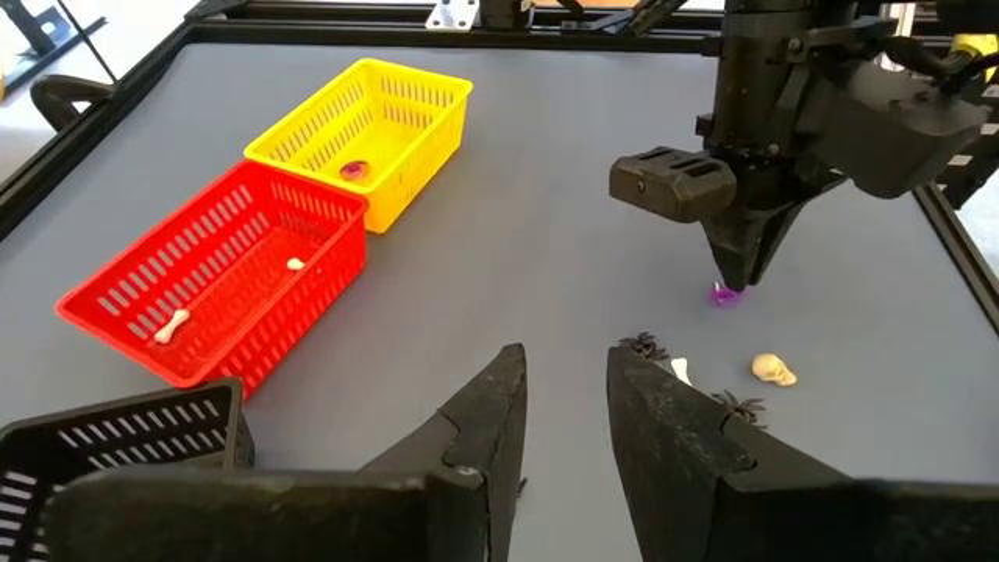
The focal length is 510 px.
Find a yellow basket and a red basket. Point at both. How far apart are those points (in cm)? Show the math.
Yellow basket: pixel (383, 117), depth ≈ 46.9 cm
Red basket: pixel (206, 264), depth ≈ 35.2 cm
Difference in the image plane ≈ 17.1 cm
Depth difference = 46.9 - 35.2 = 11.7 cm
Total distance = sqrt(difference in the image plane^2 + depth difference^2) = sqrt(17.1^2 + 11.7^2) = 20.7 cm
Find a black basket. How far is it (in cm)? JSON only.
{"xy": [172, 426], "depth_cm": 26.1}
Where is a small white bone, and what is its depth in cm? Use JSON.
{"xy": [181, 314], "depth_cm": 33.7}
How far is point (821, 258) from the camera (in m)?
0.36
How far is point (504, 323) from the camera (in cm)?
33.4
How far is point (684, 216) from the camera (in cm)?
22.1
